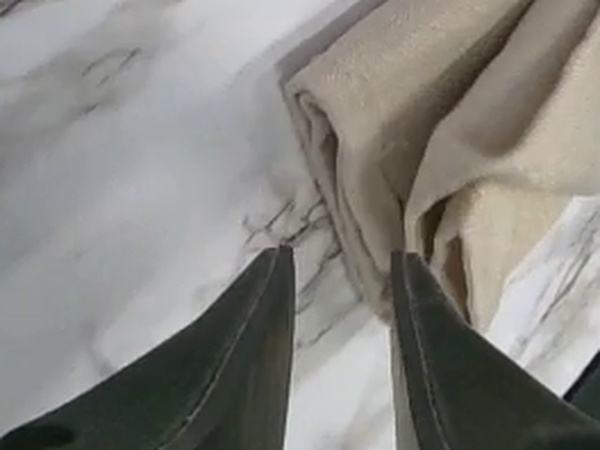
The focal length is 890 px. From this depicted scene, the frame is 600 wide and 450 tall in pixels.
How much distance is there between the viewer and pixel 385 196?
0.661 feet

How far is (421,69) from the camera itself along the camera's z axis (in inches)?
7.65

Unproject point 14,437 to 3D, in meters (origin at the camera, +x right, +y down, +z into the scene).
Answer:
(-0.024, 0.018, 0.078)

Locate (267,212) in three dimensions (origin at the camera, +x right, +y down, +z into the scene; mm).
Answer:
(-7, -3, 198)

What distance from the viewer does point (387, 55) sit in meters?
0.187

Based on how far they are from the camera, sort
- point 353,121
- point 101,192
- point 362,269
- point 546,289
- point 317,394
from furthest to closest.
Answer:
point 546,289 → point 317,394 → point 362,269 → point 353,121 → point 101,192

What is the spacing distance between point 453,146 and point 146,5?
0.072 m

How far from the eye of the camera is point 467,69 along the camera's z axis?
0.206 metres

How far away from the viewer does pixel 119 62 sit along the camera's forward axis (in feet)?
0.508

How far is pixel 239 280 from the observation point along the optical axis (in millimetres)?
129

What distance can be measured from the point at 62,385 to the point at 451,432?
122mm

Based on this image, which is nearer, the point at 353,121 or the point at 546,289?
the point at 353,121

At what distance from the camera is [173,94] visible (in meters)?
0.166

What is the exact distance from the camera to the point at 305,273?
0.714 feet

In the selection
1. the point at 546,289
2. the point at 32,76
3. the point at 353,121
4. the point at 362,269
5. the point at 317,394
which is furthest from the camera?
the point at 546,289

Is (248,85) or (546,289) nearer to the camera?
(248,85)

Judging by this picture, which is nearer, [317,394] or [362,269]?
[362,269]

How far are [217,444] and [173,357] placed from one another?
1.6 centimetres

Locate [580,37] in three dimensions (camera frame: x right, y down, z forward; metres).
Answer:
(0.066, -0.044, 0.204)

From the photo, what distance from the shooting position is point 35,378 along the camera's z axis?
0.579 ft

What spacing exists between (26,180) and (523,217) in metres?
0.113

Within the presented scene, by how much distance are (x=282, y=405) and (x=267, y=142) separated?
0.065m
